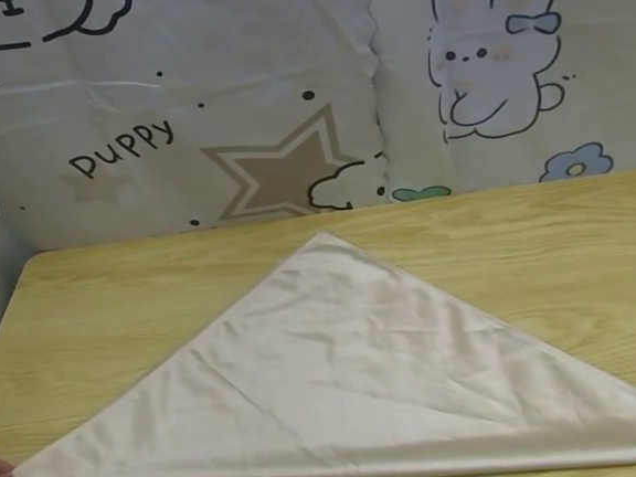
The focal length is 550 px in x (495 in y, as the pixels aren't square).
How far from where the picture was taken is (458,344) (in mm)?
608

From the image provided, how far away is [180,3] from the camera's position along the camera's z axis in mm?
494

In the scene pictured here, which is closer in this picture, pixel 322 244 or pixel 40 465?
pixel 40 465

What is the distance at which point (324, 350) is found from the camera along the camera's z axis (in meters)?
0.621

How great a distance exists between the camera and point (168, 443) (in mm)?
565

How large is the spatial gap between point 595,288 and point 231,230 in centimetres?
45.2

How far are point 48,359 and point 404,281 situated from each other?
0.435m

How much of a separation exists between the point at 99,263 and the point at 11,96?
288mm

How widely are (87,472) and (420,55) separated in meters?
0.576

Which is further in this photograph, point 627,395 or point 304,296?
point 304,296

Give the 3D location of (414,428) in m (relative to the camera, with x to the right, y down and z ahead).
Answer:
(0.089, 0.197, 0.551)

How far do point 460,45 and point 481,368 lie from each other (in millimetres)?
380

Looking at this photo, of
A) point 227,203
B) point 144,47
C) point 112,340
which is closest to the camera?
point 144,47

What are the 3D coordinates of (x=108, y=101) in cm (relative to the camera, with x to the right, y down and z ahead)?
(-22.9, -16.6, 57.2)

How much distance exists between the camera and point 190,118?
60.5cm

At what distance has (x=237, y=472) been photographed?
1.762 ft

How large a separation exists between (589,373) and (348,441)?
24.4cm

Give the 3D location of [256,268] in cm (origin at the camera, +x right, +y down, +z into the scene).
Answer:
(-8.1, 4.3, 71.9)

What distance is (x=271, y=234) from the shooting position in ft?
2.500

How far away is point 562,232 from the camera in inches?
27.48

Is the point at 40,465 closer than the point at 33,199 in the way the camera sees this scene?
Yes

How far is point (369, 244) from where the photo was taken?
0.719m

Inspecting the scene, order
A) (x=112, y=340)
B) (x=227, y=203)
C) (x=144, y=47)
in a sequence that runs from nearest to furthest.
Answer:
(x=144, y=47) → (x=112, y=340) → (x=227, y=203)
